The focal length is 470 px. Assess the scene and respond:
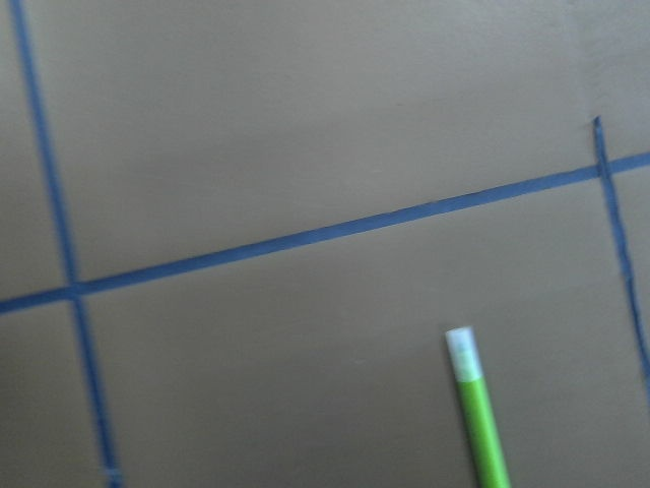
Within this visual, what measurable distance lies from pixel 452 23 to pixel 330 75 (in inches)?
3.99

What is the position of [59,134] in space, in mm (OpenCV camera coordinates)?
(-194, -82, 343)

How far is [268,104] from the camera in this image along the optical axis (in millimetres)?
350

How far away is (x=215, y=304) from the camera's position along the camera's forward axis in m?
0.345

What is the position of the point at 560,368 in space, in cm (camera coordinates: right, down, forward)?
(17.6, 9.2, 35.5)

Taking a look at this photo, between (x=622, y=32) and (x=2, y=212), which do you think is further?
(x=622, y=32)

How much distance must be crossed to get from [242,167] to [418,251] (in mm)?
145

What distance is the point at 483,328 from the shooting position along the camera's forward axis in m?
0.353

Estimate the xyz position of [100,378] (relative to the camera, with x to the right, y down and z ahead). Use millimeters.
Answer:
(-162, 95, 340)

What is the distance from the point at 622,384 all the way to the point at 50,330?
42.5 cm

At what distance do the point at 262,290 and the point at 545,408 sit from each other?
0.229 m

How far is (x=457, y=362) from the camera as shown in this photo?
34.6 cm

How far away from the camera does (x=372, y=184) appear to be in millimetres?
352

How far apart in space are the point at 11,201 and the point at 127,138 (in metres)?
0.094

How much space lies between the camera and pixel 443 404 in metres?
0.351

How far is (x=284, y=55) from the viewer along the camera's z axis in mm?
352

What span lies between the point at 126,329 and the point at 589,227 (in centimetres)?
35.3

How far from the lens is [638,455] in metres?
0.355

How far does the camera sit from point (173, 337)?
1.125ft
